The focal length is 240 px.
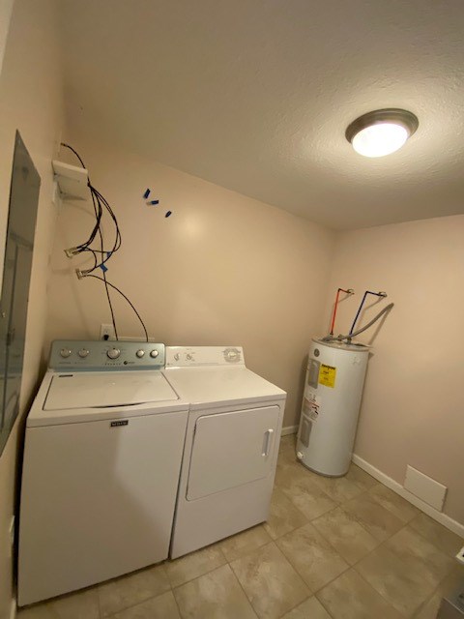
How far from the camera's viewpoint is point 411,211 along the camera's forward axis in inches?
76.0

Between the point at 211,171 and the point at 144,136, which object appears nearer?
the point at 144,136

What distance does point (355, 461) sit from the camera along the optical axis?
7.81 ft

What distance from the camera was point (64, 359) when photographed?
4.49 feet

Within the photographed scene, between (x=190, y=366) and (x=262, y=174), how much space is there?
145 cm

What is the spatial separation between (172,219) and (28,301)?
118 cm

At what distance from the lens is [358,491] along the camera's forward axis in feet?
6.63

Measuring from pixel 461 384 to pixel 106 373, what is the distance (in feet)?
7.99

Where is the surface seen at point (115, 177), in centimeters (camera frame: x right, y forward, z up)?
(-76, 159, 86)

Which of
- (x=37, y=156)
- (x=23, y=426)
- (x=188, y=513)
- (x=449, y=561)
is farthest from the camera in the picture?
(x=449, y=561)

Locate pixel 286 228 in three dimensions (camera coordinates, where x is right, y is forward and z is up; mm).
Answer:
(528, 2359, 780)

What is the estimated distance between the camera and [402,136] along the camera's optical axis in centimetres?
106

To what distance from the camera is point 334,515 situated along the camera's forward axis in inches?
69.1

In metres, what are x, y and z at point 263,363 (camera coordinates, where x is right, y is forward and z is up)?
(0.31, 2.41, -0.53)

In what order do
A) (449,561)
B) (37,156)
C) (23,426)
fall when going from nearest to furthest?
1. (37,156)
2. (23,426)
3. (449,561)

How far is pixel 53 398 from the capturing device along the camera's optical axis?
3.55ft

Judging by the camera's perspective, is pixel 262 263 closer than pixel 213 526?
No

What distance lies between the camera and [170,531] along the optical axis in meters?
1.28

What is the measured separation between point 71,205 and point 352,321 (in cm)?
252

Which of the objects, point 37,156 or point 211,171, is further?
point 211,171

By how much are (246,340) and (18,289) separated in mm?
1801

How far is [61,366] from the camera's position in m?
1.36

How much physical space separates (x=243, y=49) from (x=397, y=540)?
2789 millimetres
